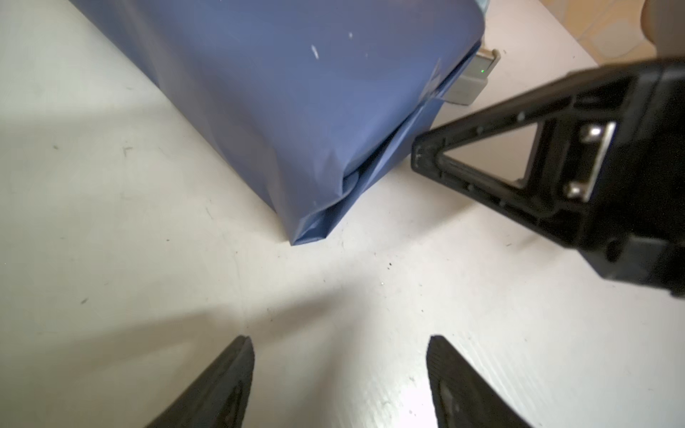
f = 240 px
> From where this photo was taken, how far away is the tape dispenser near <471, 79>?
21.7 cm.
> Range to the point at <121, 45>?
13.7 cm.
> Not the pixel distance, the real one: how far is the point at <99, 333> from the tape dispenser near <471, 79>?
29.6 cm.
> What distance separates the point at <602, 377> from the camera?
16.5 cm.
> Depth estimate for the point at <99, 333>, please.
9.9 cm.
